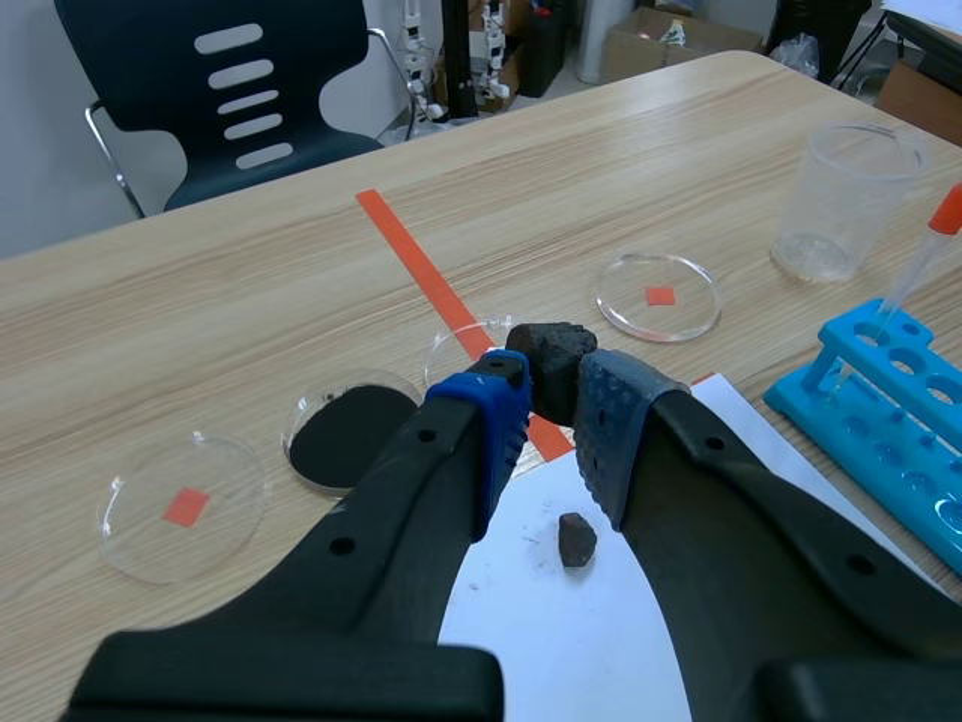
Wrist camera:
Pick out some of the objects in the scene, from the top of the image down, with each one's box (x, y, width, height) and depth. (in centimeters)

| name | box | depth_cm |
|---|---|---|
| black chair | [56, 0, 360, 218] | 99.7 |
| cardboard box | [603, 8, 161, 75] | 203.3 |
| cardboard box | [876, 60, 86, 86] | 94.7 |
| clear plastic cup | [771, 125, 155, 156] | 38.3 |
| clear petri dish | [595, 253, 127, 90] | 43.9 |
| blue test tube rack | [765, 299, 197, 276] | 35.5 |
| clear petri dish | [424, 314, 95, 74] | 40.5 |
| clear petri dish | [281, 369, 141, 129] | 36.3 |
| white paper sheet | [440, 376, 468, 346] | 28.3 |
| clear petri dish | [99, 432, 169, 152] | 33.2 |

